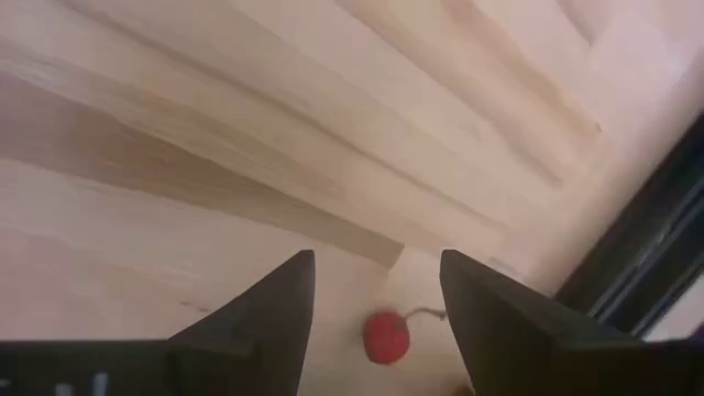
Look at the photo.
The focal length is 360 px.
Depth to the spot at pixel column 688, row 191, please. 19.1 centimeters
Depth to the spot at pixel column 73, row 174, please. 10.8 centimeters
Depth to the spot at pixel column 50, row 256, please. 11.5 centimeters
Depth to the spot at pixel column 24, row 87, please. 9.6 centimeters
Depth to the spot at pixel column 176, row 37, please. 10.2 centimeters
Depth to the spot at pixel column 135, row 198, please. 11.6 centimeters
